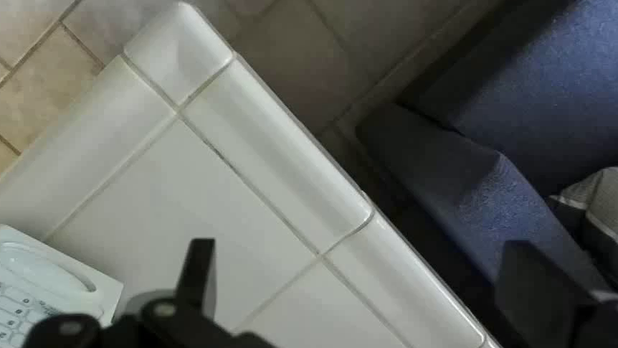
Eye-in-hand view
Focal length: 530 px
From where the picture was taken, the spot at column 454, row 54 is about 115.3cm away.
From where the picture was taken, the spot at column 568, row 147 is about 94.7cm away.
From where the picture was taken, the spot at column 416, row 76 is about 131.5cm away.
